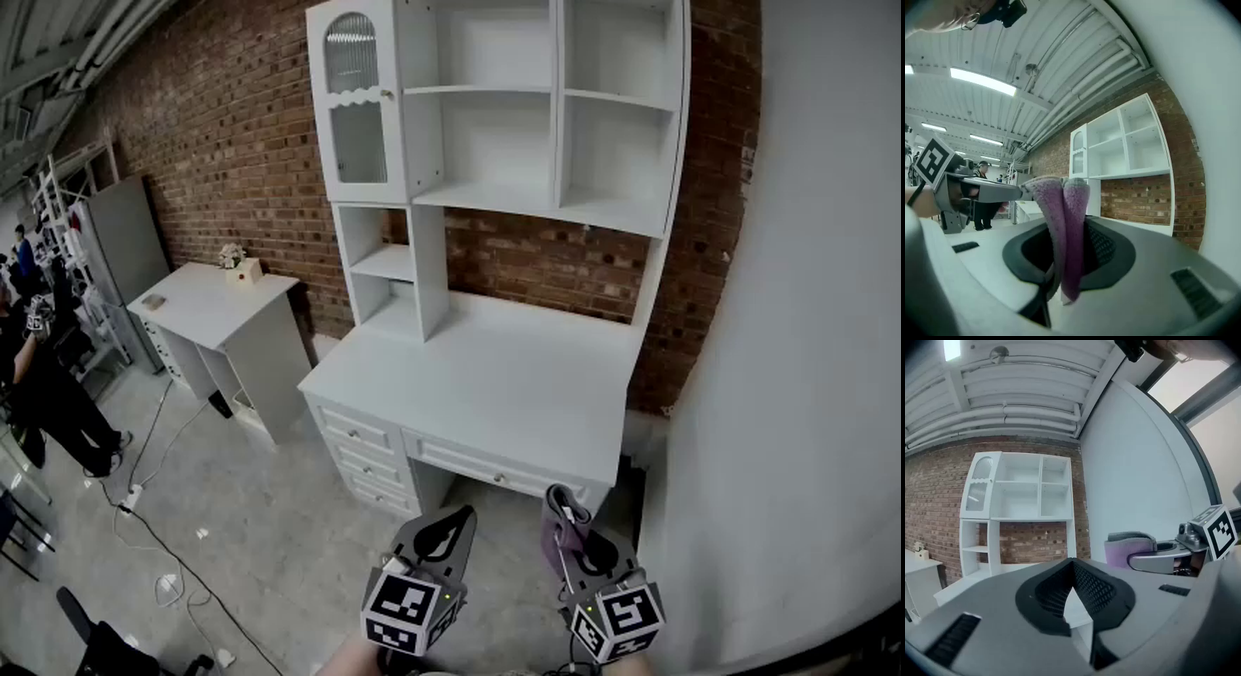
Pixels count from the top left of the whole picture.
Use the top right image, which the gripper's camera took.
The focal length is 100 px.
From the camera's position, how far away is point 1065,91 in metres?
1.587

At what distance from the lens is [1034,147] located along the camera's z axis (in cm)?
353.7

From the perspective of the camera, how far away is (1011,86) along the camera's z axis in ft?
3.548

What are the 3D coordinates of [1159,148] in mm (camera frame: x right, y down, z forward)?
(765, -168, 711)

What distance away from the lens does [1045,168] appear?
2.540 meters

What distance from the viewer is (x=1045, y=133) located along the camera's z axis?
2451mm

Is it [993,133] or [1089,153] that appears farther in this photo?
[993,133]

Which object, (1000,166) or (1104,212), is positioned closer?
(1104,212)

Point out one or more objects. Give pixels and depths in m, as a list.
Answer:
- purple cloth (1064, 224): 0.084 m

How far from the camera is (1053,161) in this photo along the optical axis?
225.0cm

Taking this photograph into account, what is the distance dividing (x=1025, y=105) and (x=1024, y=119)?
1.800 feet

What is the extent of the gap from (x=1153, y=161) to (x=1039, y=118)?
2.631 meters

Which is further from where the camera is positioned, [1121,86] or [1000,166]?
[1000,166]

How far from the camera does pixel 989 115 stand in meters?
2.073

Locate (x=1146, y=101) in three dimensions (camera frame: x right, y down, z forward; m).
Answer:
(0.663, -0.589, 0.675)

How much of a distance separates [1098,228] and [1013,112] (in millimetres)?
3001

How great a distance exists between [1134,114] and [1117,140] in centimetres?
36.9

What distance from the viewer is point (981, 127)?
7.810 ft
